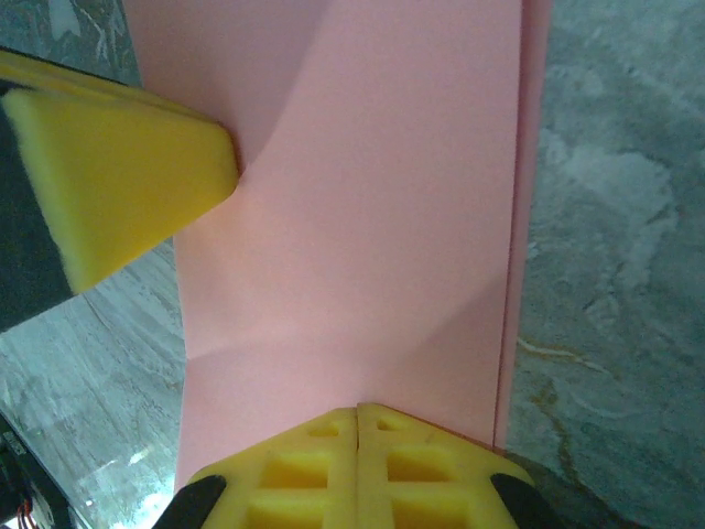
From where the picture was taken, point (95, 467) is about 24.8 cm away.
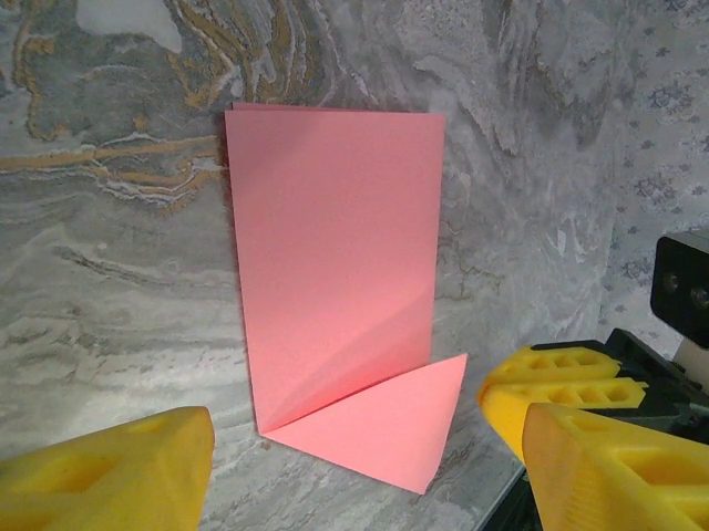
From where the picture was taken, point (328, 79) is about 13.8 cm away.
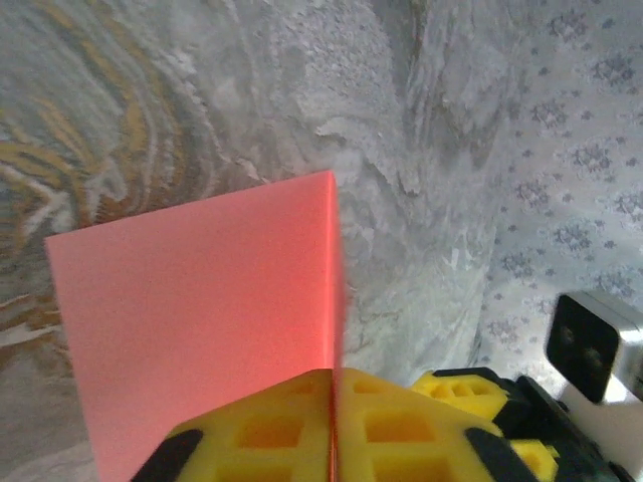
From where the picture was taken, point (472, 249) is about 43.0 cm away.
